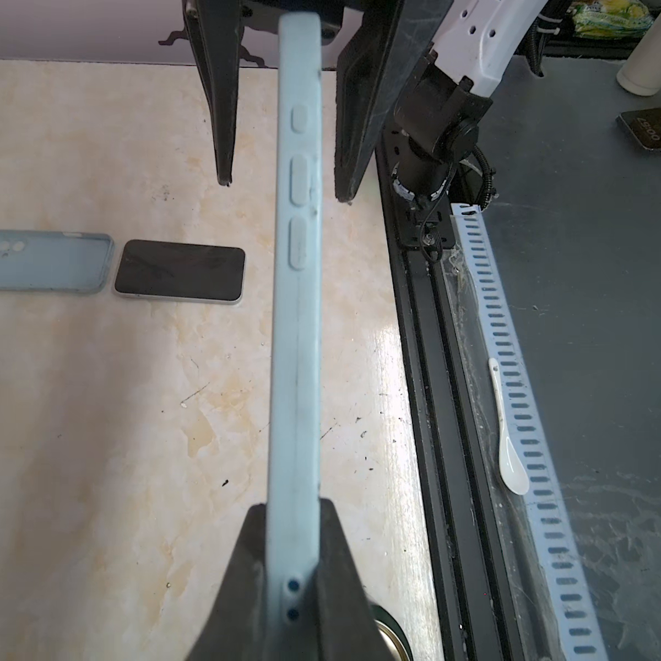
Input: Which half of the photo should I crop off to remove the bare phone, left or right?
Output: left
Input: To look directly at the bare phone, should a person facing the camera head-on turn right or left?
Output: right
